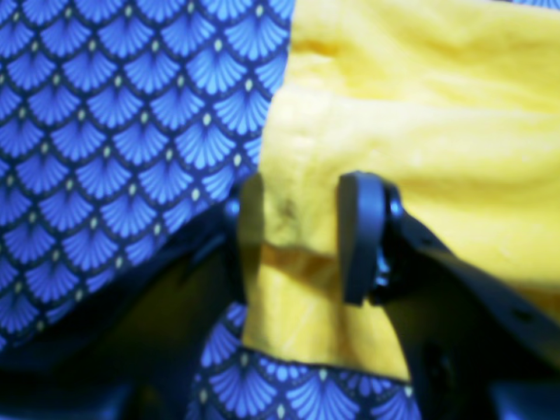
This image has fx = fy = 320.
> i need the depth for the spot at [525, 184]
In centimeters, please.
About 12.0 cm from the camera.
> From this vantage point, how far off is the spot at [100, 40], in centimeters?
I'd say 18.8 cm.
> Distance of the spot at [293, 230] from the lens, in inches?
Around 5.4 in.
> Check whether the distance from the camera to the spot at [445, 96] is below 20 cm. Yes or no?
yes
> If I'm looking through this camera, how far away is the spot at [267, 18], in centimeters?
The camera is 16.6 cm from the spot at [267, 18].
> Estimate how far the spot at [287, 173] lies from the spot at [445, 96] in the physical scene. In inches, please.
Close to 3.3 in.
